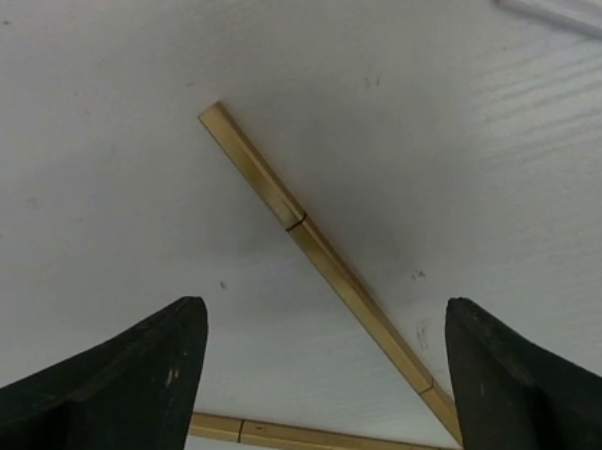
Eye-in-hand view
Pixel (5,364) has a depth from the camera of 208 millimetres.
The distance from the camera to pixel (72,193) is 174 millimetres.
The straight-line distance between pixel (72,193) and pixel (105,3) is 56 millimetres.
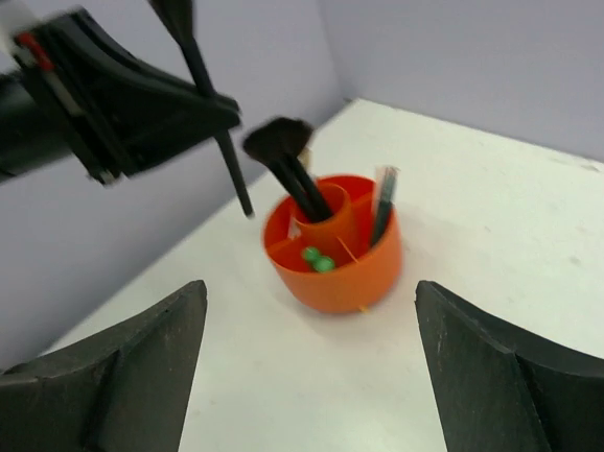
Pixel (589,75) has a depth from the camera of 450 millimetres.
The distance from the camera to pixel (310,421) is 398 millimetres.
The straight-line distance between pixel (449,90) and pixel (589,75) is 193 millimetres.
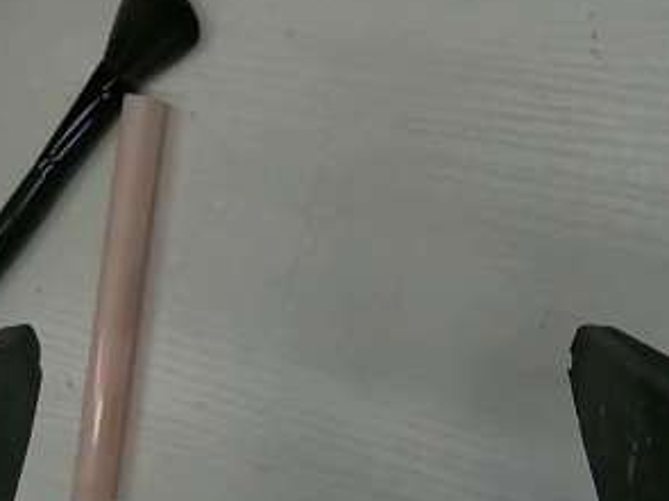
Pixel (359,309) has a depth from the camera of 263 millimetres.
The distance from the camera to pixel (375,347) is 261 millimetres.
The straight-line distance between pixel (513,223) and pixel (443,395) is 53 millimetres.
